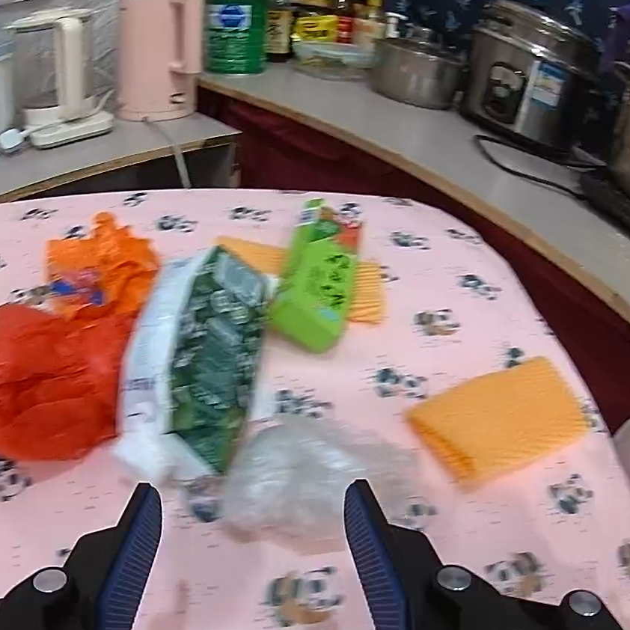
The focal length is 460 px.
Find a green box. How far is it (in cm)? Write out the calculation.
Pixel: (316, 282)
Edge pixels: (282, 266), (355, 287)
Apparent size = √((355 - 282)² + (287 - 266)²) = 76 px
Real size ≈ 5.4 cm
Distance from the camera = focal length × real size / apparent size = 460 × 5.4 / 76 = 32.7 cm
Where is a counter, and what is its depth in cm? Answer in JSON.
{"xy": [511, 162], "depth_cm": 55.8}
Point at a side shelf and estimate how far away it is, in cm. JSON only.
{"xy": [69, 162], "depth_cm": 57.5}
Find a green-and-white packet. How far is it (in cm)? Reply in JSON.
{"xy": [209, 352], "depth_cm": 23.4}
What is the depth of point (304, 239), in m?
0.336
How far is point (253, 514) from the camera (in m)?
0.200
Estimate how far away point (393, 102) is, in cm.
70.9
